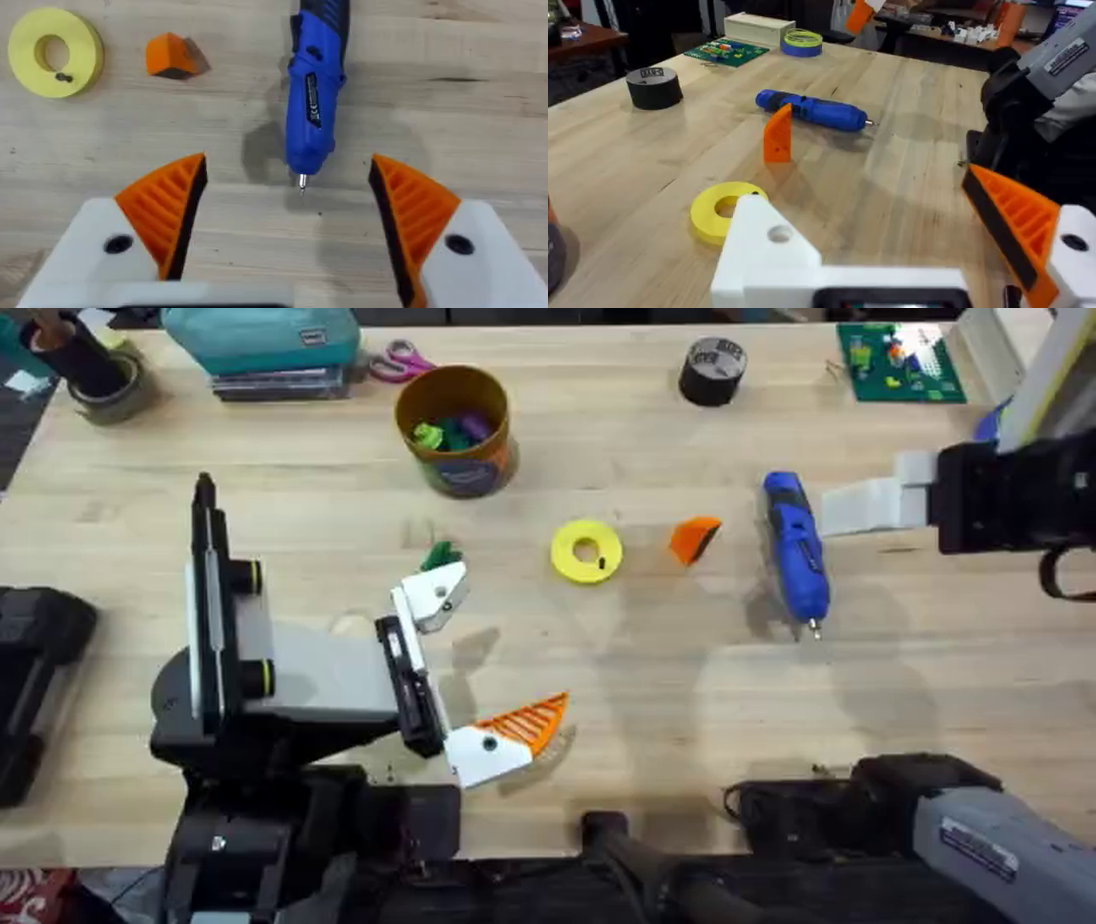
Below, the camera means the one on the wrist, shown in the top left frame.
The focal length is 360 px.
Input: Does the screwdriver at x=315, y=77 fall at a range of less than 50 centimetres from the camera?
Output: yes
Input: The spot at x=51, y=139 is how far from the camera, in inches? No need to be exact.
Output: 15 inches
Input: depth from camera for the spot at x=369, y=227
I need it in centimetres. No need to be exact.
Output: 39 centimetres
